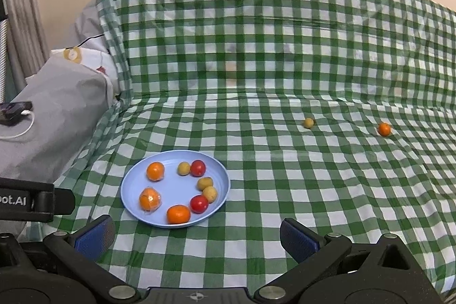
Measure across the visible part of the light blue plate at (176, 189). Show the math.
Real size ≈ 19.6 cm
Edge pixels: (121, 189), (229, 189)
Apparent size = 229 - 121 = 108 px
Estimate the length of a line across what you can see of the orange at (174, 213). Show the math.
Real size ≈ 3.8 cm
Edge pixels: (166, 215), (190, 212)
Apparent size = sqrt((190 - 166)^2 + (215 - 212)^2) = 24 px
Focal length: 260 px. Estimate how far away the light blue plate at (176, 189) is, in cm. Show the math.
Depth = focal length * real size / apparent size = 260 * 19.6 / 108 = 47.2 cm
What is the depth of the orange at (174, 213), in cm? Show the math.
Depth = focal length * real size / apparent size = 260 * 3.8 / 24 = 41.2 cm
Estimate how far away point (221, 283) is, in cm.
31.8
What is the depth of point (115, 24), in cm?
68.8
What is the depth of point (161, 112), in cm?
70.3
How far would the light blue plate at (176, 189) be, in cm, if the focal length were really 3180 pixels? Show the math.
Depth = focal length * real size / apparent size = 3180 * 19.6 / 108 = 577.1 cm
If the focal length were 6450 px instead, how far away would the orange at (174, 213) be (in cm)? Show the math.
Depth = focal length * real size / apparent size = 6450 * 3.8 / 24 = 1021.2 cm
